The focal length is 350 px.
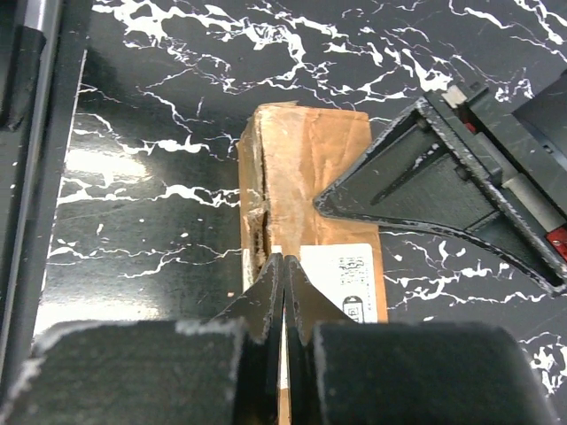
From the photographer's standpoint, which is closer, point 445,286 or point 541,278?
point 541,278

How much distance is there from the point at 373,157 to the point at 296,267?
8.9 cm

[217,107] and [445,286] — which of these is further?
[445,286]

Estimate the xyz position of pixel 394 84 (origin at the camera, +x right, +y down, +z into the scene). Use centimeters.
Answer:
(9.8, -12.1, 31.6)

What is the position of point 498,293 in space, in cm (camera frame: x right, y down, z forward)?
(20.0, 7.3, 32.5)

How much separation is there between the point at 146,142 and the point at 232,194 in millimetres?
70

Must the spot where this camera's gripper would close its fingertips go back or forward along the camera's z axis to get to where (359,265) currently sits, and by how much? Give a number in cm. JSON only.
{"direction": "forward", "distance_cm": 5.7}

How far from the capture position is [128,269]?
0.231 metres

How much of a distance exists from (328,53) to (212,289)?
0.218m

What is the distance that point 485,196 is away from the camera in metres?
0.152

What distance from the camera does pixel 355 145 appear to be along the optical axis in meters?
0.214

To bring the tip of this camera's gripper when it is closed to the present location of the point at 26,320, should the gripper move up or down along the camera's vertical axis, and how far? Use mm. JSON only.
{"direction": "down", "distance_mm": 44}

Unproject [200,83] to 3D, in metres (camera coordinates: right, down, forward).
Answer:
(-0.065, -0.100, 0.261)

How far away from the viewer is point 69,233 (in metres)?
0.223

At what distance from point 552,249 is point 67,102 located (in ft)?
0.934

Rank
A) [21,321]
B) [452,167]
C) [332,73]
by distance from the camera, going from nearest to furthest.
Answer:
[452,167], [21,321], [332,73]

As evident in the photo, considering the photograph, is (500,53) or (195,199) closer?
(195,199)

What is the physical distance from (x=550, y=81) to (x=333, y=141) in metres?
0.336

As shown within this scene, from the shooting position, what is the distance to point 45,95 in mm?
229

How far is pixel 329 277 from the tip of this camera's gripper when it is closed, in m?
0.060

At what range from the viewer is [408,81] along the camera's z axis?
322 mm

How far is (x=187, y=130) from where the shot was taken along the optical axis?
0.254 m

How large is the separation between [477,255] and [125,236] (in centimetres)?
30.2

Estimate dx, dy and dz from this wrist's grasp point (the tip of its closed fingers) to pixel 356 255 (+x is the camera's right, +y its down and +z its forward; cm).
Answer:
(4.3, 0.4, 5.7)

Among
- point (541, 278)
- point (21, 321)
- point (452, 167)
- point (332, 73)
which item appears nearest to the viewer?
point (541, 278)

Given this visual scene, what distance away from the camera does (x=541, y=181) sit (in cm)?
13.7

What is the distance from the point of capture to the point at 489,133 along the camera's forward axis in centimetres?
14.9
